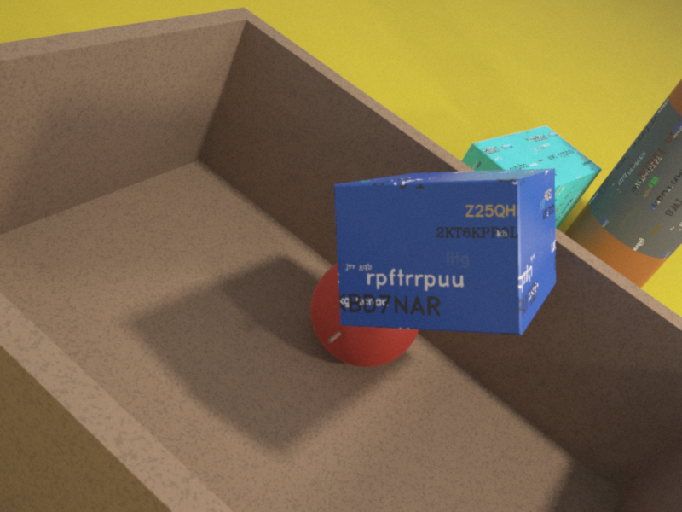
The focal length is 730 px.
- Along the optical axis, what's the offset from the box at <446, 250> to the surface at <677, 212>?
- 306 mm
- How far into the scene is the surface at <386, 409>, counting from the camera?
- 439 mm
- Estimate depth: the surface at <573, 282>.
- 429 mm
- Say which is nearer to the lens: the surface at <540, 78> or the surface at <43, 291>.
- the surface at <43, 291>
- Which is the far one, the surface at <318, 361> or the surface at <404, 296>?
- the surface at <318, 361>
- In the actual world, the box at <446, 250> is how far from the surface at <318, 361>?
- 162 mm
